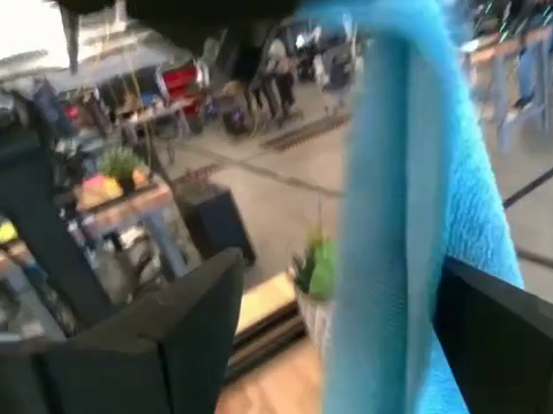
> Which one is less deep in the scene, the hanging towel seen at x=401, y=196 or the surface at x=264, y=217? Answer in JSON.
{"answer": "hanging towel seen at x=401, y=196"}
> Taking the surface at x=520, y=131 as the reference, how far behind it is the surface at x=305, y=120 in depth in m? Answer in JSON.
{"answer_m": 1.77}
> From where this photo was taken, how far away is the surface at x=345, y=392 in m? Answer in JSON.
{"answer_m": 0.10}
> Is the separation between the surface at x=184, y=162 and the camera under 2 m? Answer in JSON.
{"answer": false}
> Is the surface at x=528, y=77 nearer to the camera than the surface at x=376, y=70, or the other way round? Answer in JSON.
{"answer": "surface at x=376, y=70"}
> How much distance lies between the surface at x=305, y=120 and the hanging towel seen at x=401, y=196, point to point in m? Answer in JSON.
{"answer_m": 4.83}
> Compute the norm of the vector from the surface at x=528, y=77 to the surface at x=345, y=392. Measure in m. Answer in JSON.
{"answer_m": 3.61}
